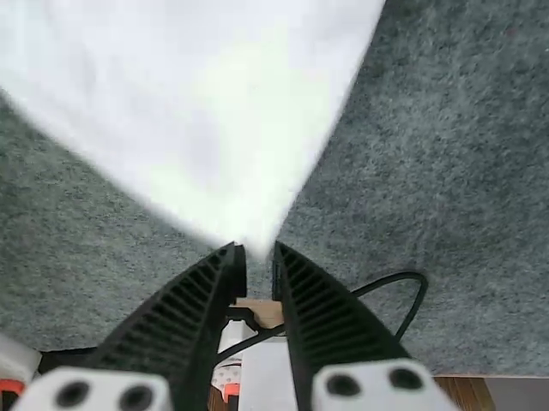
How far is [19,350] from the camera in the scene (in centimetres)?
27.5

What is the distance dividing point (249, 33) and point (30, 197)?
135 millimetres

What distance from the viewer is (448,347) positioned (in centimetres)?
26.4

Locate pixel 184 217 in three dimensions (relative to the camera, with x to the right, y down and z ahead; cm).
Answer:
(-4.3, 0.9, 19.7)

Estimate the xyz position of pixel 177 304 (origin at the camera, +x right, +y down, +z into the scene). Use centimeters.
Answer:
(-2.4, 2.7, 10.0)

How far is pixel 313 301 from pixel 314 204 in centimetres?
9.2

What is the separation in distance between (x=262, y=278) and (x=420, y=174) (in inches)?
4.11

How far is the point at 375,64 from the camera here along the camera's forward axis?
0.146m

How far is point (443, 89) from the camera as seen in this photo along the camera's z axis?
0.151m

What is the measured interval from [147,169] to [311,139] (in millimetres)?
76

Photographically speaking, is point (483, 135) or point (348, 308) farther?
point (483, 135)

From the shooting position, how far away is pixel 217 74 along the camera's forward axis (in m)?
0.148

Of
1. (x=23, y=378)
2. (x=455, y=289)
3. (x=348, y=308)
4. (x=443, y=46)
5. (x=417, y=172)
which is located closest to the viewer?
(x=348, y=308)

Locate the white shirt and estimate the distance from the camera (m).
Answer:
(198,103), 0.158 m

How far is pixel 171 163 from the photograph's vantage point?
0.177 m

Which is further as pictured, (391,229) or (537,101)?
(391,229)

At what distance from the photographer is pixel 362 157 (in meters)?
0.172

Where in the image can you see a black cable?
(398, 276)

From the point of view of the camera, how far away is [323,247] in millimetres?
207
